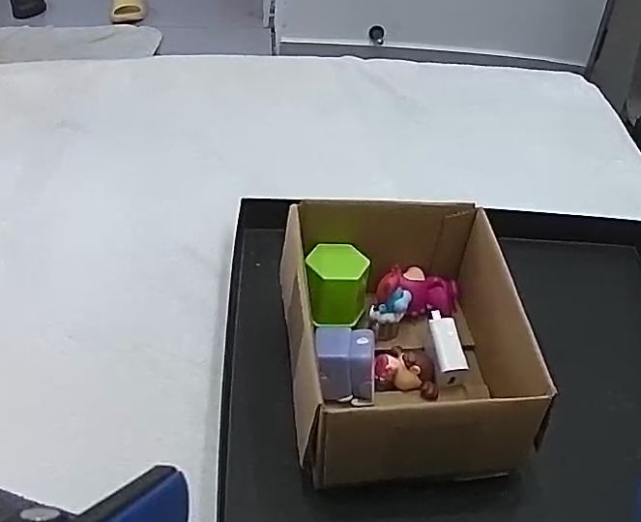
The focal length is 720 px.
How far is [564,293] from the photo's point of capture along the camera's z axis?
638 millimetres

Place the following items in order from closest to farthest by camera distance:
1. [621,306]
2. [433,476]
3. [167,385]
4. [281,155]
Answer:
1. [433,476]
2. [167,385]
3. [621,306]
4. [281,155]

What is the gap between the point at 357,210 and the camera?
551 mm

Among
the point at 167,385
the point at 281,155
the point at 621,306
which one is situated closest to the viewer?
the point at 167,385

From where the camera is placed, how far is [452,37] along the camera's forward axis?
1948mm

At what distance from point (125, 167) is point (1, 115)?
8.45 inches

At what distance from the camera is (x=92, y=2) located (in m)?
2.147

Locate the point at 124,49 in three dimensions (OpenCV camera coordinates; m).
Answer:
(-0.547, -0.576, 1.883)

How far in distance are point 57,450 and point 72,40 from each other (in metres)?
1.709

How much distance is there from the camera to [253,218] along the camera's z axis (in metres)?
0.664

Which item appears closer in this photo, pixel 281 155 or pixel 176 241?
pixel 176 241

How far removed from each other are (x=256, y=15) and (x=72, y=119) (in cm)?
147.9

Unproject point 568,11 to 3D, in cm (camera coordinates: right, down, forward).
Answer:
(68.2, -71.6, 187.7)

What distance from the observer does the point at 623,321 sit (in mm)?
617

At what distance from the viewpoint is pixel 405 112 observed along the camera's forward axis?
86.9 cm

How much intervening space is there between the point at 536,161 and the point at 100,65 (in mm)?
575

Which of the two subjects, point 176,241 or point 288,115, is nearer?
point 176,241

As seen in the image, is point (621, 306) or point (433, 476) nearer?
point (433, 476)

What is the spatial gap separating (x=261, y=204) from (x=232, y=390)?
19.1cm

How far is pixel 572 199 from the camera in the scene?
76.1 cm

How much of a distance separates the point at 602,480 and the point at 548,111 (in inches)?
21.81

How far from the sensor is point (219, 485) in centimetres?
45.7

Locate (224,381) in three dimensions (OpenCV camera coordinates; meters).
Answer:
(-0.070, 0.086, 0.519)
